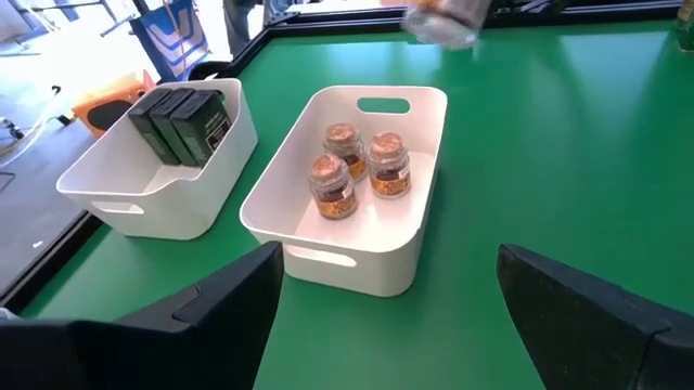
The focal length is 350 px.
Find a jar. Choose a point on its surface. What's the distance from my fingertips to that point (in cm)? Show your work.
Where the fingertips would meet: pixel (382, 260), depth: about 11.0 cm
Jar: pixel (331, 180), depth: about 31.9 cm
Ahead = object depth - fingertip depth = 31.9 - 11.0 = 20.9 cm
Right of the fingertips: about -2.7 cm
Down from the fingertips: about -3.6 cm
Total distance = sqrt(ahead^2 + right^2 + down^2) = sqrt(20.9^2 + (-2.7)^2 + (-3.6)^2) = 21.4 cm
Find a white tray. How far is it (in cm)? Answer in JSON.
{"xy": [352, 254], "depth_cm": 24.1}
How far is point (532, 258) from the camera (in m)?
0.09
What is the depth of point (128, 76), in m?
2.59
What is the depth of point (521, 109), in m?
0.43
